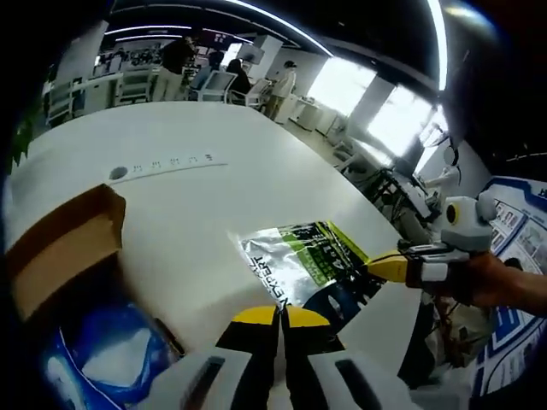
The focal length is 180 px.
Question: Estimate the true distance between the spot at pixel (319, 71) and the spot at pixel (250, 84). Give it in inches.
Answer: It's about 105.7 inches.

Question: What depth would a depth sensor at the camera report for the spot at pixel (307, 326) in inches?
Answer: Looks like 3.0 inches.

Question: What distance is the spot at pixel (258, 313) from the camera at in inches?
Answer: I'd say 3.5 inches.

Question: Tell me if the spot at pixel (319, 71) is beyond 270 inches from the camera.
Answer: No.

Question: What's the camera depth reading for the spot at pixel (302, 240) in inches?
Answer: I'd say 6.9 inches.

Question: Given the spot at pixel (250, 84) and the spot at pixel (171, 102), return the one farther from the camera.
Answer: I'd go with the spot at pixel (250, 84).

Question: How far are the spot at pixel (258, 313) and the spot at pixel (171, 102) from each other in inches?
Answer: approx 34.6 inches

